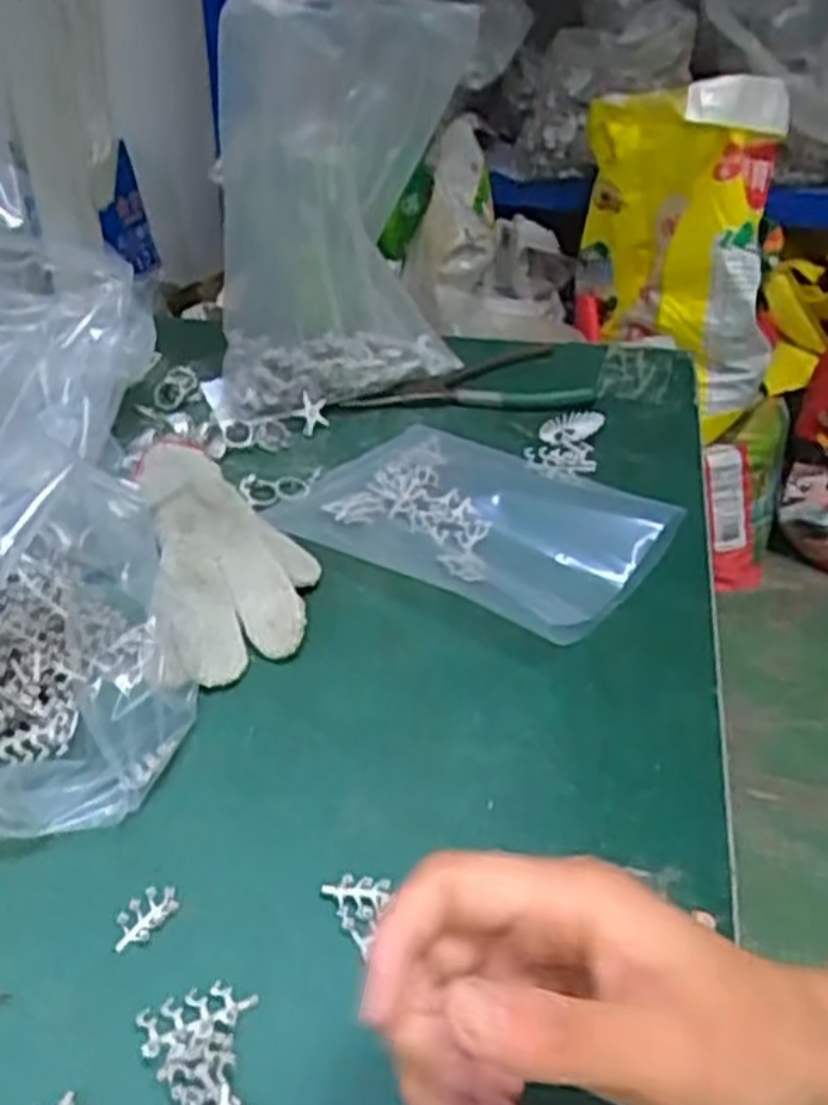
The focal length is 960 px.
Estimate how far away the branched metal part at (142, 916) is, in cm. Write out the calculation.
Edge pixels: (174, 888), (114, 952)
Actual size ~ 3.3 cm
Size in pixels = sqrt((174 - 114)**2 + (952 - 888)**2) = 88 px
Depth = focal length * actual size / size in pixels = 960 * 3.3 / 88 = 36.0 cm
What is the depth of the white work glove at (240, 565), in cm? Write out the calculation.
Edge pixels: (160, 440), (237, 681)
Actual size ~ 13.9 cm
Size in pixels = sqrt((237 - 160)**2 + (681 - 440)**2) = 253 px
Depth = focal length * actual size / size in pixels = 960 * 13.9 / 253 = 52.7 cm
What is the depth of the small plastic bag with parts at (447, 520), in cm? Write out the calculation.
Edge pixels: (265, 512), (682, 520)
Actual size ~ 24.0 cm
Size in pixels = sqrt((682 - 265)**2 + (520 - 512)**2) = 417 px
Depth = focal length * actual size / size in pixels = 960 * 24.0 / 417 = 55.3 cm
